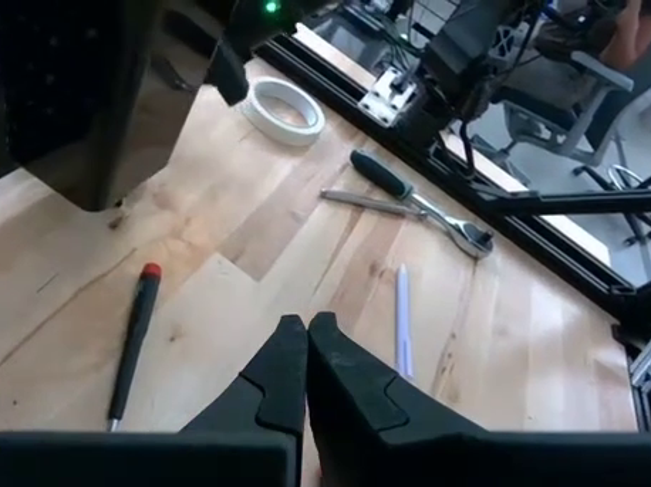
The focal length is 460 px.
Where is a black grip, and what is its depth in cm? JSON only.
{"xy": [368, 165], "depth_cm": 53.2}
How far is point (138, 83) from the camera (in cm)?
20.1
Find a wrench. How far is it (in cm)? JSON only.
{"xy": [469, 236], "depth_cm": 52.6}
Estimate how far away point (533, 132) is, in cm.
210.9
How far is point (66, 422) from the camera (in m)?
0.256
